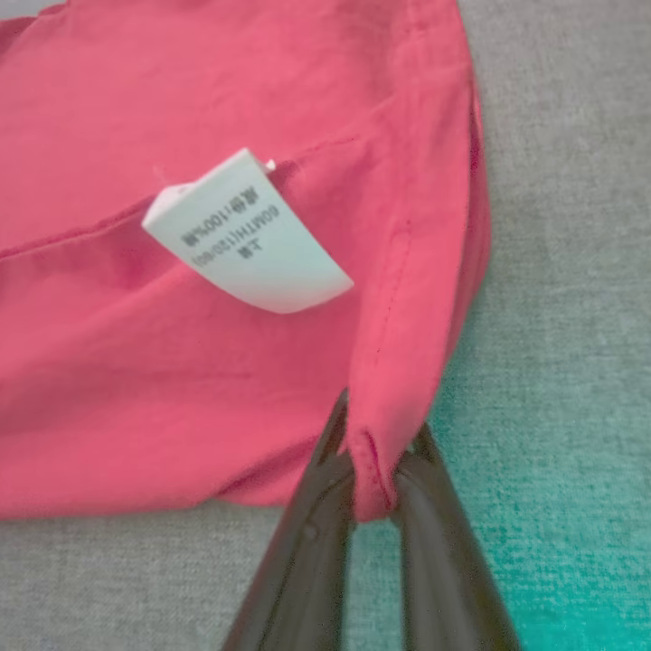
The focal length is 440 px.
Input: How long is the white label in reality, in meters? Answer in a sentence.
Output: End to end, the white label spans about 0.035 metres.
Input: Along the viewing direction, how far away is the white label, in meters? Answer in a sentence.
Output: The image puts the white label at a depth of 0.089 metres.
